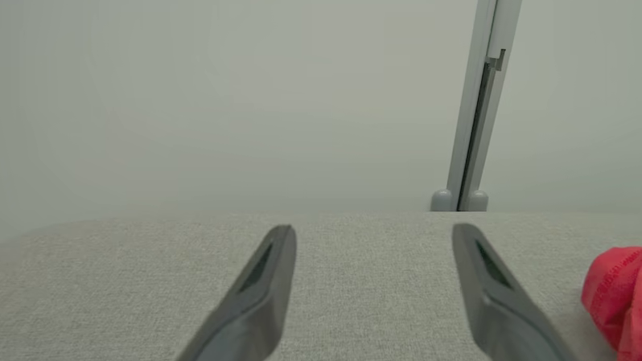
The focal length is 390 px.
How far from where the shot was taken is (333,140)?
28.94 inches

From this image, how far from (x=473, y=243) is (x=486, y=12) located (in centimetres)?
65.2

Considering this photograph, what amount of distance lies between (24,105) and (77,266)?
1.663ft

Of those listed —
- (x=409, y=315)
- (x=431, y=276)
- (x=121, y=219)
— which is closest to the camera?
(x=409, y=315)

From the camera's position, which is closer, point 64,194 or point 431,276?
point 431,276

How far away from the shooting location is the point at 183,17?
660mm

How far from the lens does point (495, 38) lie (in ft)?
2.10

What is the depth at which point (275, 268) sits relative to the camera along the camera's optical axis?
0.09 metres

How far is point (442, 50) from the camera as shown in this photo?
65.6cm

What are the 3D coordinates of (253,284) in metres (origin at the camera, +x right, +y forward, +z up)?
(-0.014, 0.087, -0.022)

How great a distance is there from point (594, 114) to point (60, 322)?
2.707 ft

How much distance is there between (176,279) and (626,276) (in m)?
0.32

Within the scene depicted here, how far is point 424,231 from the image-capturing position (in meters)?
0.39

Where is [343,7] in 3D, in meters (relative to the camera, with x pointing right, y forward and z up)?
(0.039, 0.638, 0.271)

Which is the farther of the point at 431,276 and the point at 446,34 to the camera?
the point at 446,34

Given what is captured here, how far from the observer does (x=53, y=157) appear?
0.77 meters

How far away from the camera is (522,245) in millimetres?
355

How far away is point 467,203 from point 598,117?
0.30 meters

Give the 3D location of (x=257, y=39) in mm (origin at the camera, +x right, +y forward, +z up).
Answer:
(-98, 667, 224)

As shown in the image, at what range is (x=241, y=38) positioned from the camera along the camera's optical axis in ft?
2.19

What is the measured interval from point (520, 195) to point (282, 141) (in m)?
0.49

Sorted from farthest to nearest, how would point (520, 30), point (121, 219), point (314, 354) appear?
point (520, 30)
point (121, 219)
point (314, 354)

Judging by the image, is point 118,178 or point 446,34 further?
point 118,178
